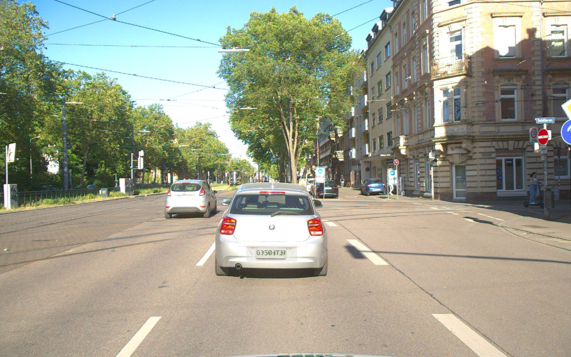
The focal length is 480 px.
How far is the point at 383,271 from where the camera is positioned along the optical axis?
7930 millimetres

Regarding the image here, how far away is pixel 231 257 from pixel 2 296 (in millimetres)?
2976

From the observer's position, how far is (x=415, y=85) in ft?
125

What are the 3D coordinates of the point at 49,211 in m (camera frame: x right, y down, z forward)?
(-12.43, 1.79, 24.84)

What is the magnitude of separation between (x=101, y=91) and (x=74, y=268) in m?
70.8

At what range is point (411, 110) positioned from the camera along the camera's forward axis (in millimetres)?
39505

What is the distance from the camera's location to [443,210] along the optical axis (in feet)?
69.2

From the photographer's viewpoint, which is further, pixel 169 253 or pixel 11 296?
pixel 169 253

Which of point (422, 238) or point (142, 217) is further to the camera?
point (142, 217)

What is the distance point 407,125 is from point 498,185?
38.7 ft

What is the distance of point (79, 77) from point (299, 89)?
37862 mm

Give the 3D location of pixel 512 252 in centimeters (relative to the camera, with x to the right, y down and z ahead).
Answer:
(475, 156, 1026)

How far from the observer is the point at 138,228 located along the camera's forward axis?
14.9 m

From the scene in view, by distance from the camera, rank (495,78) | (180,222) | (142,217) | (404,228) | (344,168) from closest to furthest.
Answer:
(404,228) < (180,222) < (142,217) < (495,78) < (344,168)

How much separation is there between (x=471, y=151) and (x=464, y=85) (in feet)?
13.2

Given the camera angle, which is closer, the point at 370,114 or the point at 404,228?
the point at 404,228

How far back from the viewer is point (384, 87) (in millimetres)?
48994

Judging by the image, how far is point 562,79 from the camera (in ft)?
102

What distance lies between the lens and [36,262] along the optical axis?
338 inches

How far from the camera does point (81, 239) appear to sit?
12217 millimetres

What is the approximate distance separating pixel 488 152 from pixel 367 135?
2999cm

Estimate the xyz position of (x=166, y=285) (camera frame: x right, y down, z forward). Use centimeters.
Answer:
(-176, 149, 683)

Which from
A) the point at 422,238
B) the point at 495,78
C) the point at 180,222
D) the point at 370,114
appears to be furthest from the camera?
the point at 370,114
